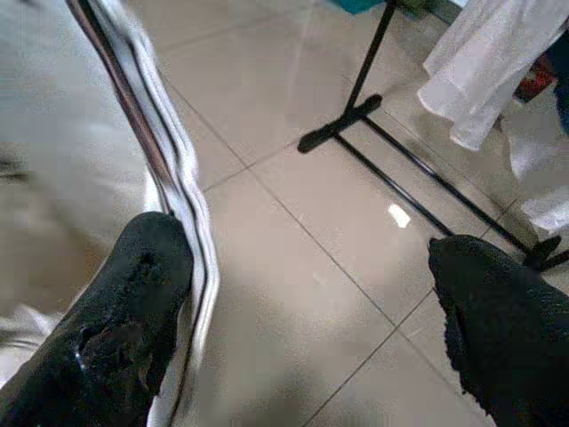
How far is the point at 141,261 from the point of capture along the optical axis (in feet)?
0.237

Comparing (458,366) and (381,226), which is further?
(381,226)

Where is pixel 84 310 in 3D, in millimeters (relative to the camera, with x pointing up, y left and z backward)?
(-18, 35, -61)

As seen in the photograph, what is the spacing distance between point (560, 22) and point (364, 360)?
69.2 centimetres

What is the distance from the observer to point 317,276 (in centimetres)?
82.8

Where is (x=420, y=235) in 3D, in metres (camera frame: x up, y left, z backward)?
(-0.069, -0.356, -0.932)

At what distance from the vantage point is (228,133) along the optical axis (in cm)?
99.3

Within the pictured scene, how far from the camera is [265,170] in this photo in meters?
0.953

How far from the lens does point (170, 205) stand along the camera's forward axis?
0.104m

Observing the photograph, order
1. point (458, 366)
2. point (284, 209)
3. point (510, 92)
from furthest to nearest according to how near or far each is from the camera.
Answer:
point (284, 209) → point (510, 92) → point (458, 366)

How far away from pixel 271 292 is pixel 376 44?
67.3 cm

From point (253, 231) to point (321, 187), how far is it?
23.0 centimetres

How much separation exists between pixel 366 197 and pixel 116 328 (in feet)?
3.085

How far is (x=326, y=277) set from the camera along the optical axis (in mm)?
830

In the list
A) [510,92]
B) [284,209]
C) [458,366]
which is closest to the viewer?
[458,366]

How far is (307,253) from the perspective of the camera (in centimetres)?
85.1

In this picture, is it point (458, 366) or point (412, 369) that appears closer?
point (458, 366)

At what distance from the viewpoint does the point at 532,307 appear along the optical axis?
66 mm

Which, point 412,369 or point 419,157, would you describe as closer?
point 412,369

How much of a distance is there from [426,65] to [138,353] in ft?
3.080

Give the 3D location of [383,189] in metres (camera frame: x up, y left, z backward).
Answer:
(0.053, -0.274, -0.991)

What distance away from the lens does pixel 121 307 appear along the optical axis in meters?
0.062

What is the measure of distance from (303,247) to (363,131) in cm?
46.3
